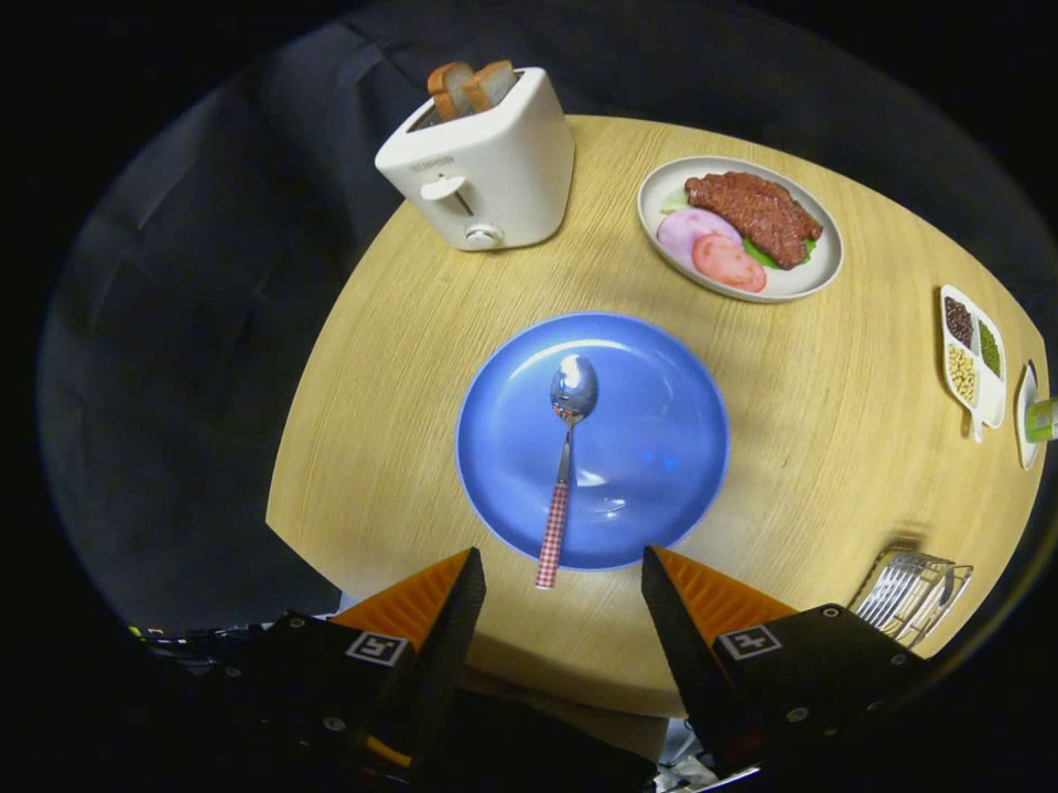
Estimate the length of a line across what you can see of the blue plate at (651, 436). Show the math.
True size ≈ 20.3 cm
Edges: (456, 441), (729, 441)
Size in the image = 729 − 456 = 273 px
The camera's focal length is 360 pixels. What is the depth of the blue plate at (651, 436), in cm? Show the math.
Distance = focal length × true size / size in the image = 360 × 20.3 / 273 = 26.8 cm
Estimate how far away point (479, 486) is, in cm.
27.2
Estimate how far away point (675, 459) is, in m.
0.253
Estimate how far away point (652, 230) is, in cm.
28.0
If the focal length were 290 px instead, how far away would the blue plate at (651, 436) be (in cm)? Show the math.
Distance = focal length × true size / size in the image = 290 × 20.3 / 273 = 21.6 cm
